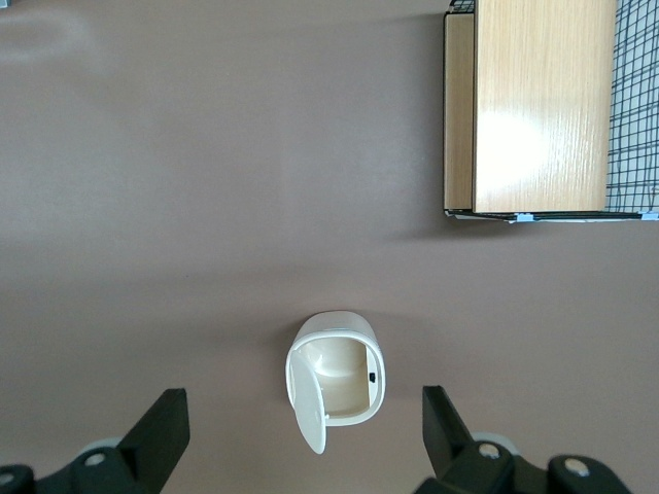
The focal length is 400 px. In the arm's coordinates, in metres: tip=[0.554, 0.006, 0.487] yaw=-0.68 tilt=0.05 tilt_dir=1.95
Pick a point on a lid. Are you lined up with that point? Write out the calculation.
Lid: at (307, 396)
Spot straight below the gripper: (342, 248)
Gap right in the picture ≈ -0.046 m
Gap up in the picture ≈ -0.179 m
Picture right, in the arm's axes = (cos(yaw), sin(yaw)) = (cos(-0.68), sin(-0.68)) = (0.778, -0.629)
Picture up, in the arm's axes = (-sin(yaw), cos(yaw)) = (0.629, 0.778)
Move = gap right · picture right + gap up · picture up = -0.046 · (0.778, -0.629) + (-0.179) · (0.629, 0.778) = (-0.148, -0.110) m
Goal = tip + move = (0.554, 0.006) + (-0.148, -0.110) = (0.406, -0.104) m
Length of the move = √((-0.148)² + (-0.110)²) = 0.184 m
Lined up (within 0.02 m)? 0.184 ≥ 0.02, so no
